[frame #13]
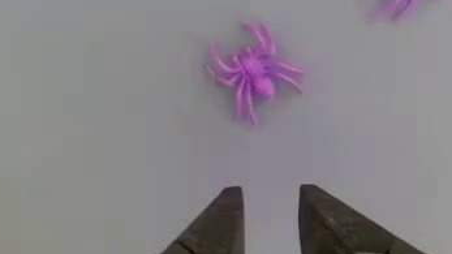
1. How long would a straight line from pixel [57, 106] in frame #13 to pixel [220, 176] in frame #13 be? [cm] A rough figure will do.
6
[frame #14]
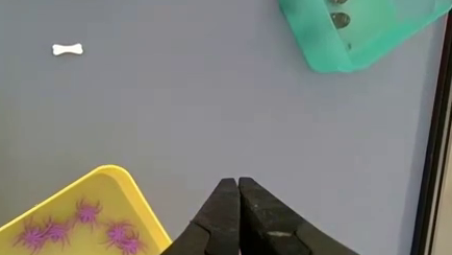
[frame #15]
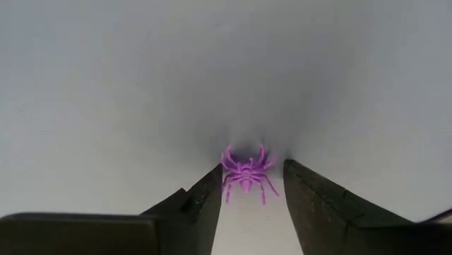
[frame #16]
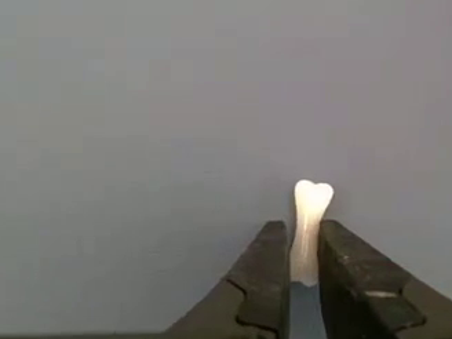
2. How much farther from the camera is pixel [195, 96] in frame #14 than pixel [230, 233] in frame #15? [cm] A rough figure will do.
22
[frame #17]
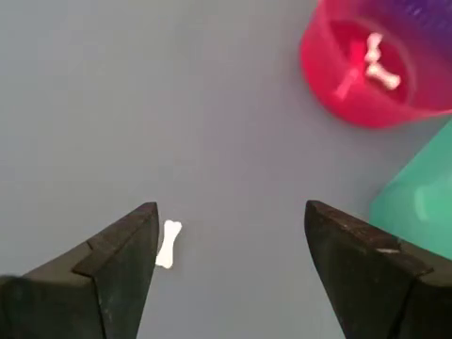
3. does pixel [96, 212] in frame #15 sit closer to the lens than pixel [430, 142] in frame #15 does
no
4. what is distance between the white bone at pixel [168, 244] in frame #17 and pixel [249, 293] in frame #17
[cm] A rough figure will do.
5
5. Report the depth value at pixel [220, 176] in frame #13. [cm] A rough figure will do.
15
